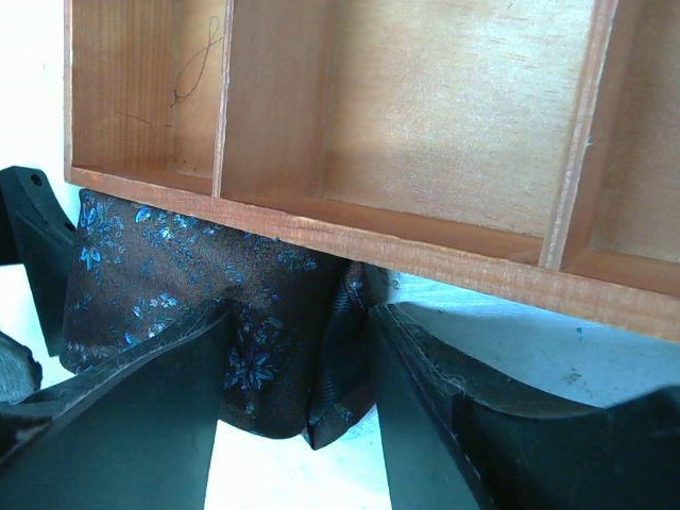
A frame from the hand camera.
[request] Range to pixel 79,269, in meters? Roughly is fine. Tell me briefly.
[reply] The estimated depth of pixel 79,269 from the camera is 0.16 meters.
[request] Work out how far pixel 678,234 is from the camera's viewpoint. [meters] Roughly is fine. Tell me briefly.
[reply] From the lens, pixel 678,234 is about 0.11 meters away.
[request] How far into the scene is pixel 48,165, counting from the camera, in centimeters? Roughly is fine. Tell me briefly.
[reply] From the lens, pixel 48,165 is about 27 centimeters away.
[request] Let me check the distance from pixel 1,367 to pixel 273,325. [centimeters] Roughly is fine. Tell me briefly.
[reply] The vector from pixel 1,367 to pixel 273,325 has a length of 8 centimeters.
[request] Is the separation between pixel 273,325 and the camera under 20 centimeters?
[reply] yes
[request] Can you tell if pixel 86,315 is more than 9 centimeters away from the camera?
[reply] yes
